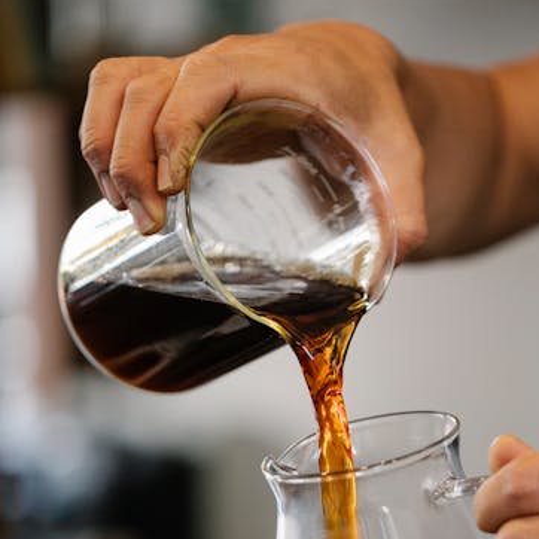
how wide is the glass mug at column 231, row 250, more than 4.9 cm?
yes
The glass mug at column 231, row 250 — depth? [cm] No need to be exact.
72
